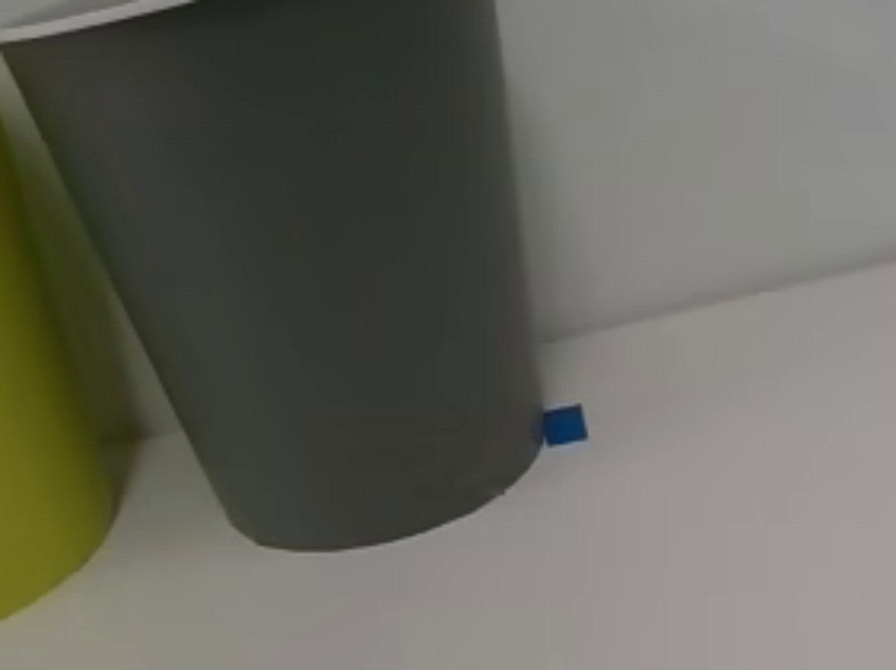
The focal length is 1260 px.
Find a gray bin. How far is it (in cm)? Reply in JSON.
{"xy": [312, 211], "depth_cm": 44.6}
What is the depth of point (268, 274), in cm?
45.8
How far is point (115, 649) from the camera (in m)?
0.51
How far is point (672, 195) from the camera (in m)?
0.64
